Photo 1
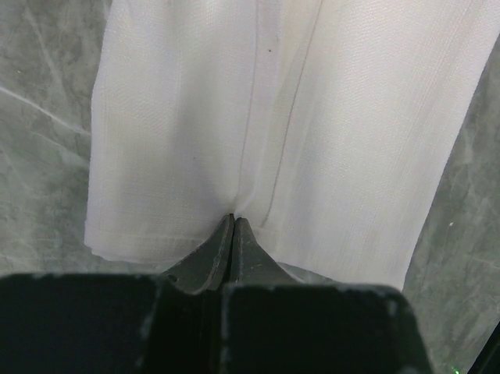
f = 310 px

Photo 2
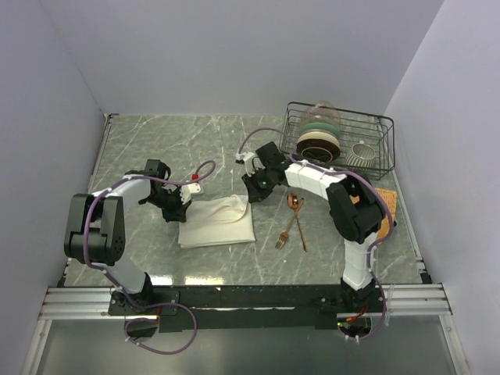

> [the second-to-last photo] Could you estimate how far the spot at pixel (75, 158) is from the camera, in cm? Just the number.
13.6
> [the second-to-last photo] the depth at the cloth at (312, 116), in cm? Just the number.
14.4
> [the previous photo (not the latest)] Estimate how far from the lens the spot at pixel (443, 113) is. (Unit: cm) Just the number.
15.8
